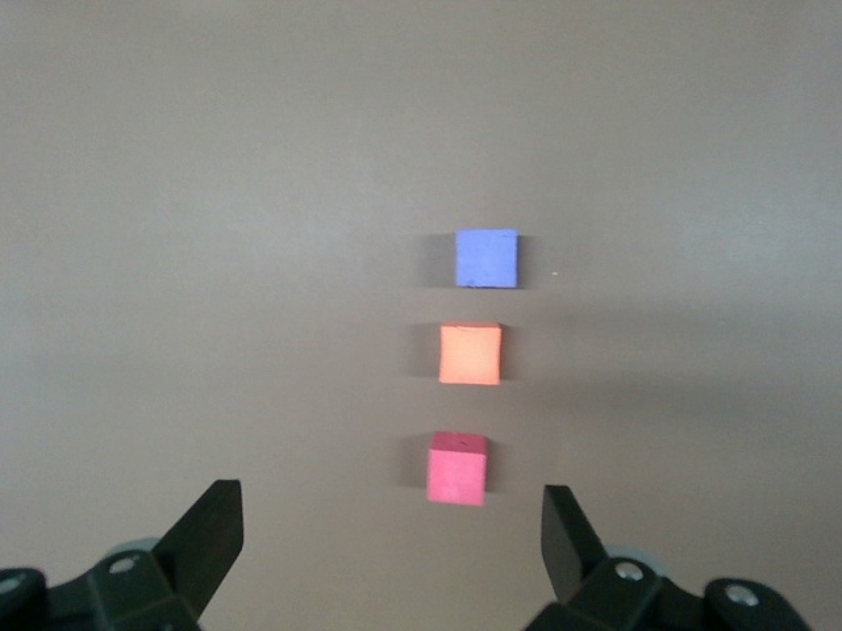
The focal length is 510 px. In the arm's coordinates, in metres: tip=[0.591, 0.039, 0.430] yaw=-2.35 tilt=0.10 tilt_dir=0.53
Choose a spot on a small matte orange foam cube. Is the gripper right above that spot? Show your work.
Small matte orange foam cube: pixel (469, 342)
Going straight down, the gripper lands at: (450, 355)
Error right in the image ≈ 0.021 m
Error up in the image ≈ 0.013 m
Image right, in the arm's axes = (cos(yaw), sin(yaw)) = (cos(-2.35), sin(-2.35)) = (-0.703, -0.711)
Image up, in the arm's axes = (-sin(yaw), cos(yaw)) = (0.711, -0.703)
Move = error right × image right + error up × image up = 0.021 × (-0.703, -0.711) + 0.013 × (0.711, -0.703) = (-0.006, -0.024) m
Target = tip + move = (0.591, 0.039) + (-0.006, -0.024) = (0.585, 0.015) m
Length of the move = √((-0.006)² + (-0.024)²) = 0.025 m
Lined up (within 0.02 m)? 0.025 ≥ 0.02, so no
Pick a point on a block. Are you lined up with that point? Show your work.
Block: pixel (457, 454)
Going straight down, the gripper lands at: (450, 355)
Error right in the image ≈ 0.006 m
Error up in the image ≈ -0.108 m
Image right, in the arm's axes = (cos(yaw), sin(yaw)) = (cos(-2.35), sin(-2.35)) = (-0.703, -0.711)
Image up, in the arm's axes = (-sin(yaw), cos(yaw)) = (0.711, -0.703)
Move = error right × image right + error up × image up = 0.006 × (-0.703, -0.711) + (-0.108) × (0.711, -0.703) = (-0.081, 0.072) m
Target = tip + move = (0.591, 0.039) + (-0.081, 0.072) = (0.510, 0.111) m
Length of the move = √((-0.081)² + 0.072²) = 0.108 m
Lined up (within 0.02 m)? 0.108 ≥ 0.02, so no
